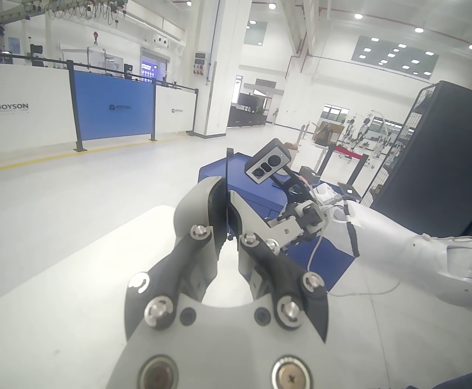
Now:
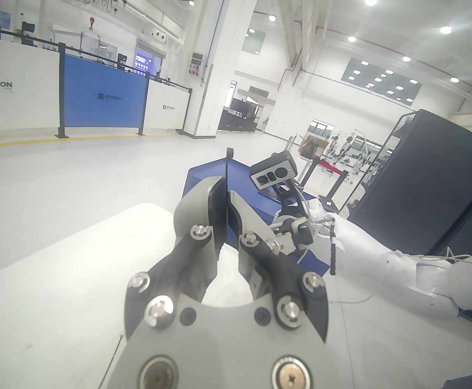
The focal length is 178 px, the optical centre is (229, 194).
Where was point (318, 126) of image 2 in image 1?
[331, 111]
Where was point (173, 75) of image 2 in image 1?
[179, 78]
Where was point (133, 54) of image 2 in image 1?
[139, 63]
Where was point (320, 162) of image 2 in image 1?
[336, 148]
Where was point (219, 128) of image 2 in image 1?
[229, 125]
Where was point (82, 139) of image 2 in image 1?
[99, 150]
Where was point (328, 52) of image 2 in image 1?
[334, 32]
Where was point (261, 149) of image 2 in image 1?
hidden
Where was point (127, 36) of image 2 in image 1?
[131, 45]
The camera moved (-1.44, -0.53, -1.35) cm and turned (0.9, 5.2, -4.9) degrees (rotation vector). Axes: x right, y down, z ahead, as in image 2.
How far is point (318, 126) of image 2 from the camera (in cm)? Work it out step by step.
In image 1: (331, 111)
Lens distortion: small
Corrected for the turn = (331, 111) rotated by (-0.9, -5.2, 4.9) degrees = (316, 126)
Parallax in x = 316 − 318 = -2 px, too small to triangulate
Estimated depth ≈ 610.8 cm
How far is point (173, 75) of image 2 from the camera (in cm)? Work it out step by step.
In image 1: (179, 78)
Lens distortion: small
Corrected for the turn = (179, 78) rotated by (-0.9, -5.2, 4.9) degrees = (172, 74)
Parallax in x = 172 − 173 = -1 px, too small to triangulate
Estimated depth ≈ 426.3 cm
